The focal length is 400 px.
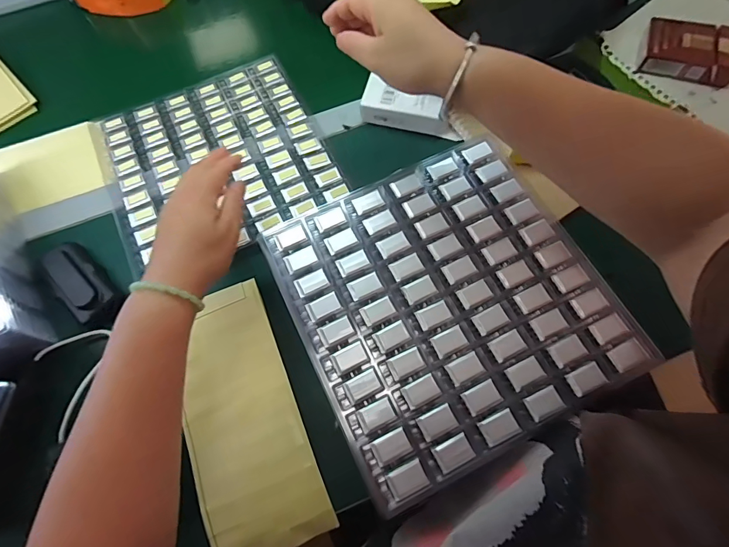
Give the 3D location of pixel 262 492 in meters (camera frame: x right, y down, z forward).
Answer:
(-0.093, 0.199, 0.366)

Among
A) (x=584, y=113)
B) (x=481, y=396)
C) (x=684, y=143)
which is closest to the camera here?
(x=684, y=143)

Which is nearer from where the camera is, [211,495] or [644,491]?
[644,491]

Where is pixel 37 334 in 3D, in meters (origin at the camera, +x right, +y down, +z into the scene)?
(-0.317, 0.059, 0.391)

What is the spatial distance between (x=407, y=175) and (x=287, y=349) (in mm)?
220

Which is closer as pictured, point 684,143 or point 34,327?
point 684,143

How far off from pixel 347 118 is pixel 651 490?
1.534ft

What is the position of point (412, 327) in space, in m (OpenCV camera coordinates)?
(0.043, 0.048, 0.361)

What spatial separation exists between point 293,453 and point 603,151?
0.366 m

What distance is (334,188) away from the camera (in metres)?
0.475

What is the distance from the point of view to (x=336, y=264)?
1.258ft

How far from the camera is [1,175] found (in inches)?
18.74

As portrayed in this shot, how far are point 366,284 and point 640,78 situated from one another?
368 millimetres

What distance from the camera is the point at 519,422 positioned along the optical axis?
0.328m

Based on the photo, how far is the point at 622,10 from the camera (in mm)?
470

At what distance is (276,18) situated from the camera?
626 mm

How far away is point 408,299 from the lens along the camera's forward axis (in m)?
0.370

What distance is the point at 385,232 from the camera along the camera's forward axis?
39.2 centimetres

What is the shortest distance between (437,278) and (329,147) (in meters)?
0.230

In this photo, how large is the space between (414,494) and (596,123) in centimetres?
31.1

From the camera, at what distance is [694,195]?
275 millimetres

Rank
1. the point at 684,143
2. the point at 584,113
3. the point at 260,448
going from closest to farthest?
the point at 684,143 < the point at 584,113 < the point at 260,448

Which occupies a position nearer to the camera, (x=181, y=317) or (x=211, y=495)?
(x=181, y=317)
